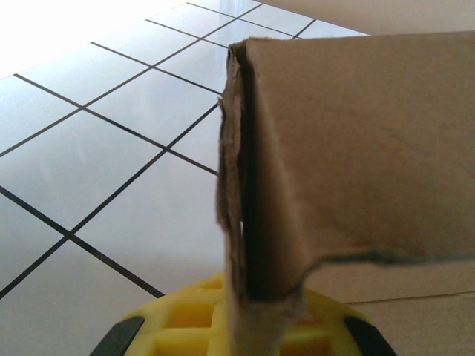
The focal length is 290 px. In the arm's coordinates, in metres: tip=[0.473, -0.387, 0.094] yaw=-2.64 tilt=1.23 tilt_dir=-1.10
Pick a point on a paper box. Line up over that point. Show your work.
Paper box: pixel (356, 147)
Where the gripper would land: (240, 286)
Offset right in the picture: about 0.011 m
Offset up in the picture: about -0.006 m (as if seen from straight overhead; perspective puts the point's pixel above the landing spot)
Picture right, in the arm's axes = (cos(yaw), sin(yaw)) = (cos(-2.64), sin(-2.64)) = (-0.877, -0.481)
Picture up, in the arm's axes = (-sin(yaw), cos(yaw)) = (0.481, -0.877)
Move = offset right * picture right + offset up * picture up = 0.011 * (-0.877, -0.481) + (-0.006) * (0.481, -0.877) = (-0.013, 0.000) m
Target = tip + move = (0.473, -0.387) + (-0.013, 0.000) = (0.460, -0.387) m
Distance to move = sqrt((-0.013)^2 + 0.000^2) = 0.013 m
Lined up already (within 0.02 m)? 0.013 < 0.02, so yes
